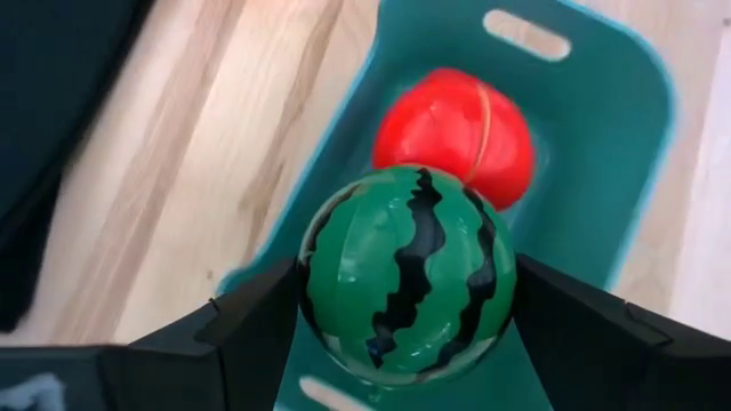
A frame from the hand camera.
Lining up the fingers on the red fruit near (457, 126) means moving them nineteen millimetres to the right and thirty-eight millimetres up.
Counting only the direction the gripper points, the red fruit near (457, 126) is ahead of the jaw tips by twenty-six millimetres.
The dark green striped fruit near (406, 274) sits thirty-two millimetres from the gripper's fingertips.
